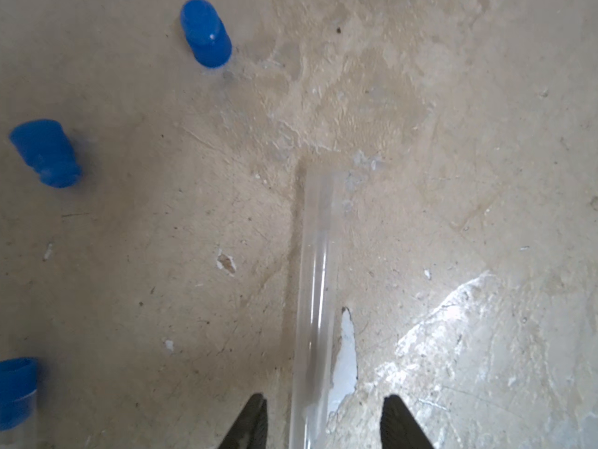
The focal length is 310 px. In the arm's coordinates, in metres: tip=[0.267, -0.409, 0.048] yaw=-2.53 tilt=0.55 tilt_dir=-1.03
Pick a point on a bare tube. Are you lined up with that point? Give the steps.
Bare tube: at (315, 310)
Spot straight below the gripper: (322, 375)
Gap right in the image ≈ -0.002 m
Gap up in the image ≈ 0.025 m
Image right, in the arm's axes = (cos(yaw), sin(yaw)) = (cos(-2.53), sin(-2.53)) = (-0.819, -0.574)
Image up, in the arm's axes = (-sin(yaw), cos(yaw)) = (0.574, -0.819)
Move = gap right * image right + gap up * image up = -0.002 * (-0.819, -0.574) + 0.025 * (0.574, -0.819) = (0.016, -0.019) m
New position = tip + move = (0.267, -0.409) + (0.016, -0.019) = (0.283, -0.428) m
Length of the move = sqrt(0.016^2 + (-0.019)^2) = 0.025 m
Lined up (within 0.02 m)? 0.025 >= 0.02, so no
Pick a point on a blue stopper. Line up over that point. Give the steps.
Blue stopper: at (198, 19)
Spot straight below the gripper: (322, 375)
Gap right in the image ≈ -0.045 m
Gap up in the image ≈ 0.126 m
Image right, in the arm's axes = (cos(yaw), sin(yaw)) = (cos(-2.53), sin(-2.53)) = (-0.819, -0.574)
Image up, in the arm's axes = (-sin(yaw), cos(yaw)) = (0.574, -0.819)
Move = gap right * image right + gap up * image up = -0.045 * (-0.819, -0.574) + 0.126 * (0.574, -0.819) = (0.109, -0.077) m
New position = tip + move = (0.267, -0.409) + (0.109, -0.077) = (0.376, -0.486) m
Length of the move = sqrt(0.109^2 + (-0.077)^2) = 0.133 m
Lined up before the move (within 0.02 m)? 0.133 >= 0.02, so no
